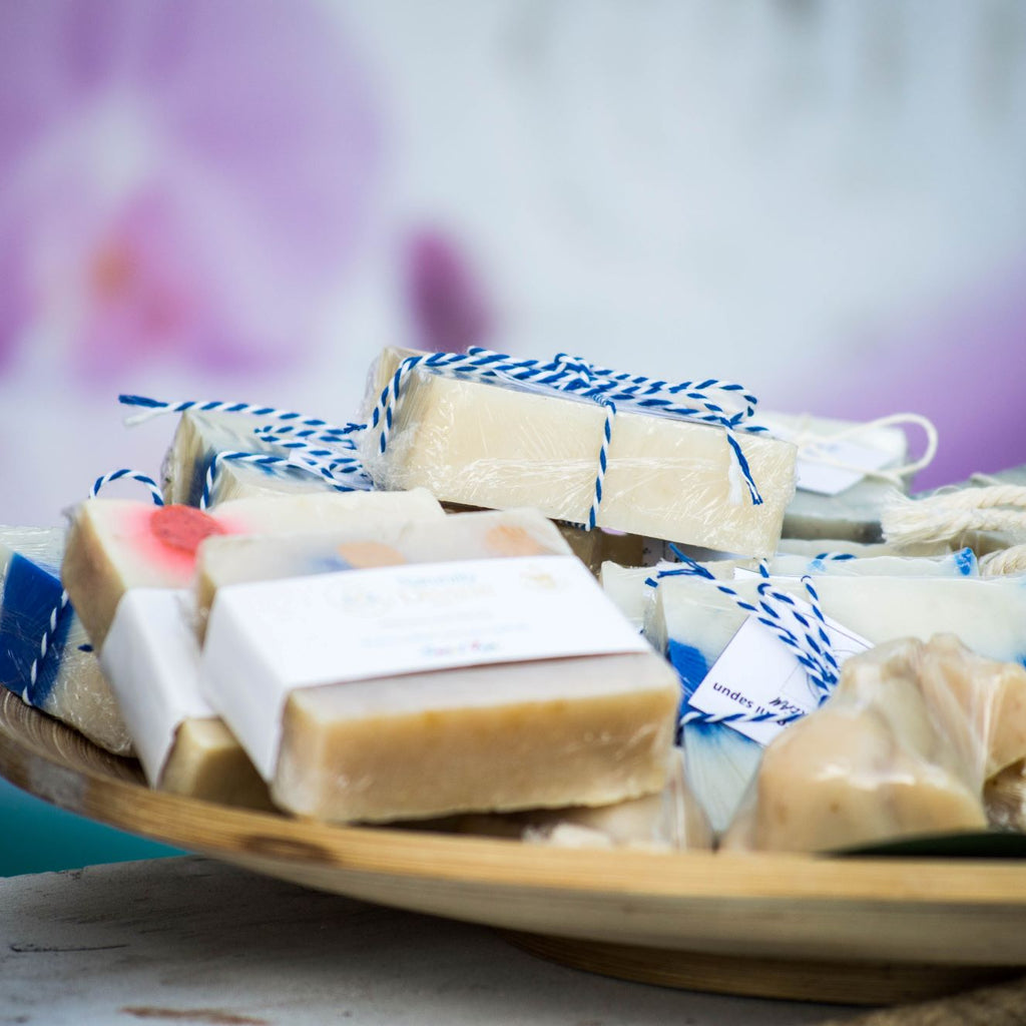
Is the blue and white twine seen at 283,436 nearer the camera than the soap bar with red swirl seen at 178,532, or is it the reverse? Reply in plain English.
Looks like the soap bar with red swirl.
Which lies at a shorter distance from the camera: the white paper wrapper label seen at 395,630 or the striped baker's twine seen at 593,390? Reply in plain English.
The white paper wrapper label is nearer the lens.
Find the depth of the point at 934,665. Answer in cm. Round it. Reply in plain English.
Approximately 29 cm.
